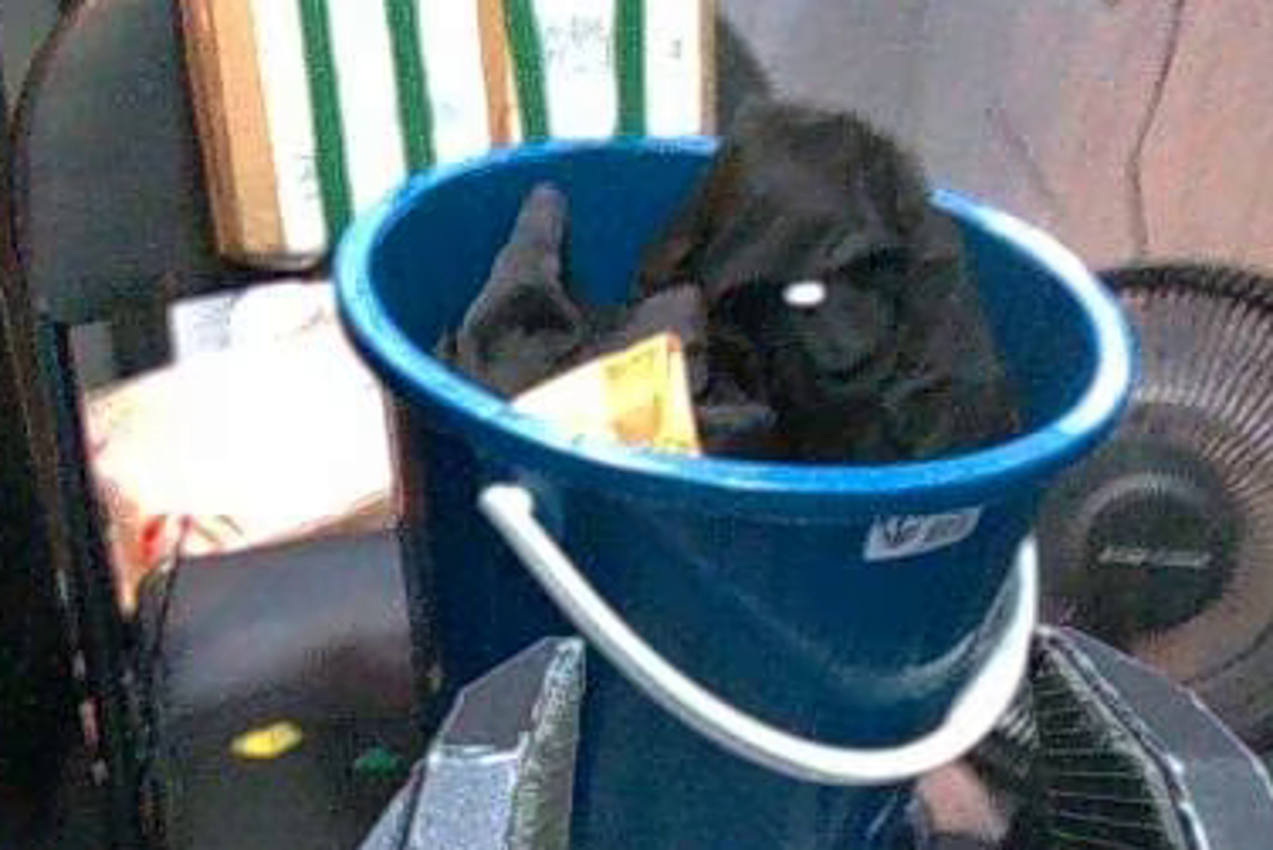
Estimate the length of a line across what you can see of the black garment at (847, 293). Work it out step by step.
Actual size ≈ 12.7 cm
Edge pixels: (716, 388), (949, 220)
Apparent size = √((949 − 716)² + (388 − 220)²) = 287 px
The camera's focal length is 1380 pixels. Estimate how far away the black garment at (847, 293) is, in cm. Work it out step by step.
Depth = focal length × actual size ÷ apparent size = 1380 × 12.7 ÷ 287 = 61.1 cm
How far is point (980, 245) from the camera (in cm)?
60.0
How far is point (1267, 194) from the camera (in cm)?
104.0
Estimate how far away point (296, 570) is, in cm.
83.0
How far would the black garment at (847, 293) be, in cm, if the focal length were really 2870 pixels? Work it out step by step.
Depth = focal length × actual size ÷ apparent size = 2870 × 12.7 ÷ 287 = 127.0 cm
